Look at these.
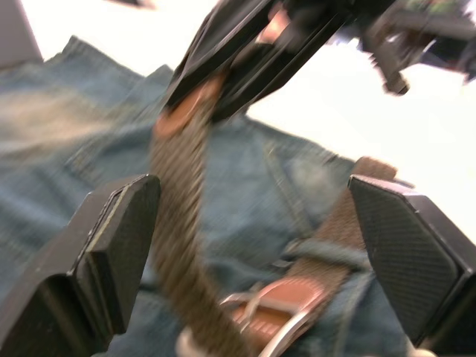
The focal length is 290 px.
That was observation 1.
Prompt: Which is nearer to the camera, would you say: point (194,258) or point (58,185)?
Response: Point (194,258).

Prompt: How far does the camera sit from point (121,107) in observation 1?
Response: Roughly 355 millimetres.

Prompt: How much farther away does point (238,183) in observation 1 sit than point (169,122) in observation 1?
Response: Roughly 169 millimetres.

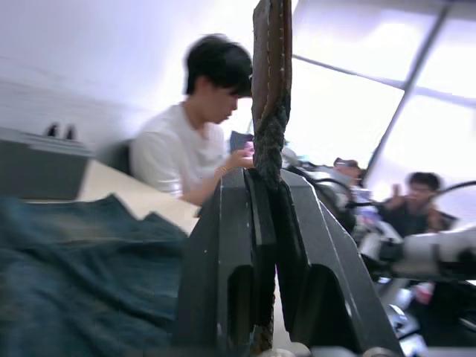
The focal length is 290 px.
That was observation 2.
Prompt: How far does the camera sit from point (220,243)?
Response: Roughly 61 millimetres.

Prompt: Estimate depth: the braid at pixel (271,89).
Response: Roughly 77 millimetres.

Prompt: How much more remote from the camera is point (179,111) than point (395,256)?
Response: Roughly 514 millimetres.

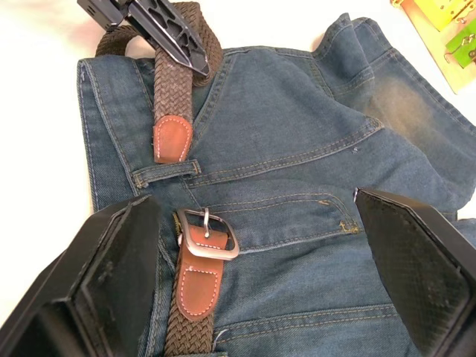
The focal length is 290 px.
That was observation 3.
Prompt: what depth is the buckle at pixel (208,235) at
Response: Roughly 182 millimetres.

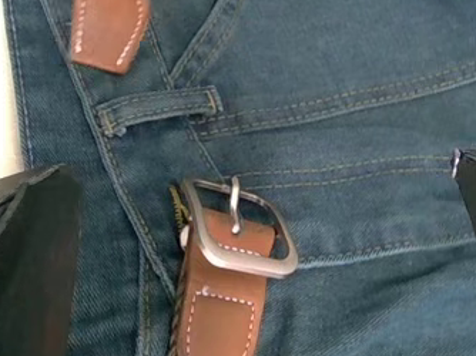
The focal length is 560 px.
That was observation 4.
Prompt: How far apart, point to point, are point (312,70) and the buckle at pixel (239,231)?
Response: Roughly 108 millimetres.

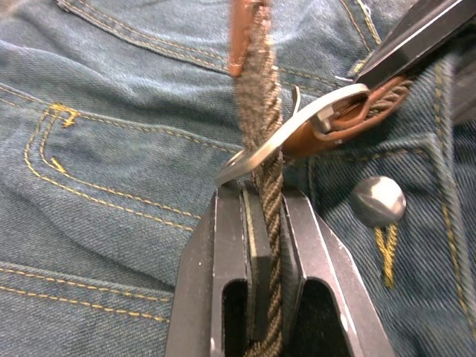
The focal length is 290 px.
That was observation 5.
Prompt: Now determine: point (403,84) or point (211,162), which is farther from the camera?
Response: Point (211,162).

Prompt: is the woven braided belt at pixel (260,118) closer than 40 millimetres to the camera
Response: No.

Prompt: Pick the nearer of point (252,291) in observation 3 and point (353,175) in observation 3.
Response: Point (252,291) in observation 3.

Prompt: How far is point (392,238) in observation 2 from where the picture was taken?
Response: Roughly 407 millimetres.

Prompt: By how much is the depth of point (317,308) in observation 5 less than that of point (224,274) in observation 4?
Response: 123 millimetres.

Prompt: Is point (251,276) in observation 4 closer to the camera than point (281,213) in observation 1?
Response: Yes.

